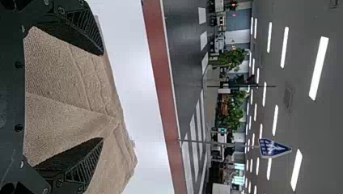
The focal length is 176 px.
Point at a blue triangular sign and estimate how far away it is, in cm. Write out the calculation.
Pixel: (272, 148)
Endpoints: (260, 148), (290, 148)
Size in the image = 290 - 260 = 30 px
Real size ~ 48.8 cm
Depth = focal length * real size / size in the image = 176 * 48.8 / 30 = 286.3 cm
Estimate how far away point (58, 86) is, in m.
0.227
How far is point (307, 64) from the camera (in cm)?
390.8
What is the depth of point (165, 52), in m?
3.046
